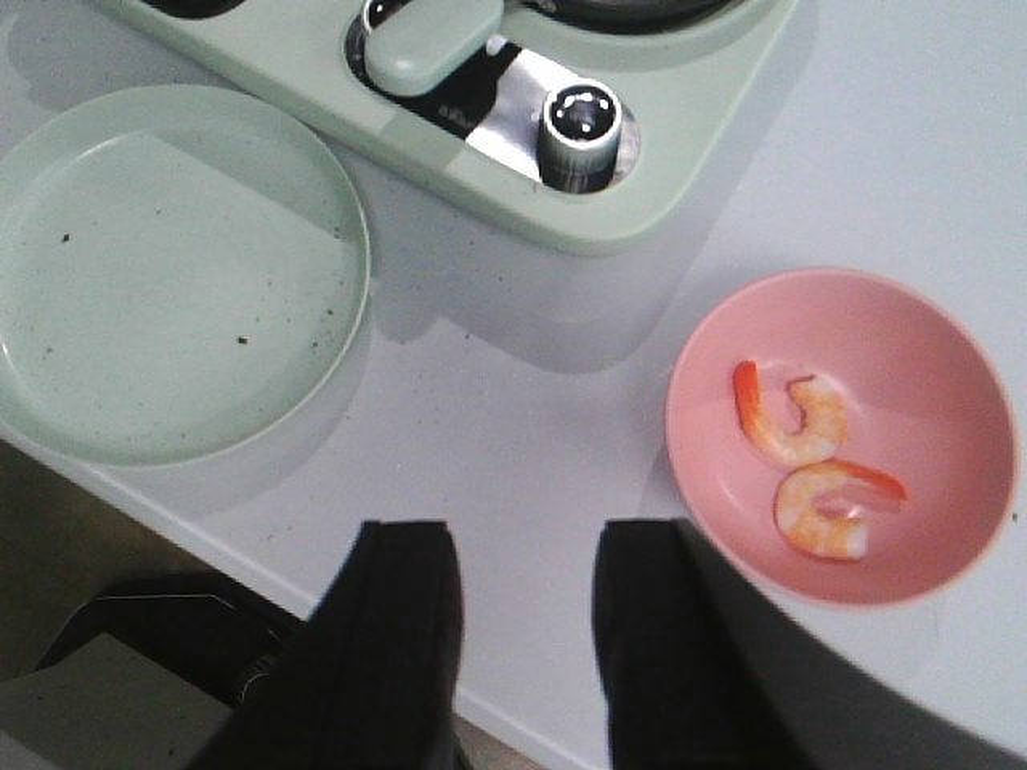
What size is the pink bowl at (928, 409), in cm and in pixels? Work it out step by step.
Real size ≈ 13.3 cm
Edge pixels: (666, 407), (1014, 465)
Size in pixels = sqrt((1014 - 666)^2 + (465 - 407)^2) = 353 px
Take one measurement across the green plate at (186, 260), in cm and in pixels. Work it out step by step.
Real size ≈ 17.7 cm
Edge pixels: (184, 85), (184, 461)
Size in pixels = 461 - 85 = 376 px
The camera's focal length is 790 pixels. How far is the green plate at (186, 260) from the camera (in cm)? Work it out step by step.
Distance = focal length * real size / size in pixels = 790 * 17.7 / 376 = 37.2 cm
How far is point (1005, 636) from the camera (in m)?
0.34
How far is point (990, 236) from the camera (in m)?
0.39
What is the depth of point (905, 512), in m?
0.33
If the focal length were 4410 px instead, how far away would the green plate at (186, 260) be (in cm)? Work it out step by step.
Distance = focal length * real size / size in pixels = 4410 * 17.7 / 376 = 207.6 cm
